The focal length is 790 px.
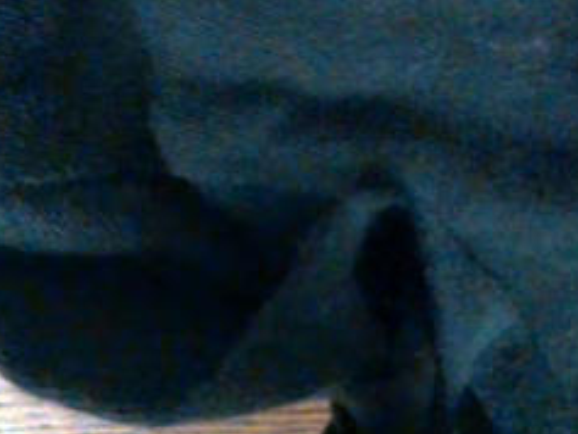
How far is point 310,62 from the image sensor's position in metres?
0.084

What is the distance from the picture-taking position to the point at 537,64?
84mm

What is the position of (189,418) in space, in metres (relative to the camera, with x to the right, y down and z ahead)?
(-0.011, 0.023, 0.098)

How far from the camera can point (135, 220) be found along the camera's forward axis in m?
0.091

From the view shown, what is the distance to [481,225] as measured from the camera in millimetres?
90

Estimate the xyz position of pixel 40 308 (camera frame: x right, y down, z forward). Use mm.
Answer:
(-27, 10, 94)

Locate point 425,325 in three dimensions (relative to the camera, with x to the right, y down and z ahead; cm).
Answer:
(1.6, 1.3, 9.3)

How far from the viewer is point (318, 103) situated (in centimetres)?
8.6

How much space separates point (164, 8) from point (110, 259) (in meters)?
0.028

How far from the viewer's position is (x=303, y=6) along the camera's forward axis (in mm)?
82

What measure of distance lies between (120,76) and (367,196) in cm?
2.9

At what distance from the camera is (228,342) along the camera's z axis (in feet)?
0.308

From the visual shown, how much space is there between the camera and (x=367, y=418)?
0.085 meters

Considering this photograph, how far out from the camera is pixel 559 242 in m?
0.090

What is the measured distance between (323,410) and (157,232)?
0.030 m

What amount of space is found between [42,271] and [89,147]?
0.052ft

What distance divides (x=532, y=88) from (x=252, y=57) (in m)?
0.031
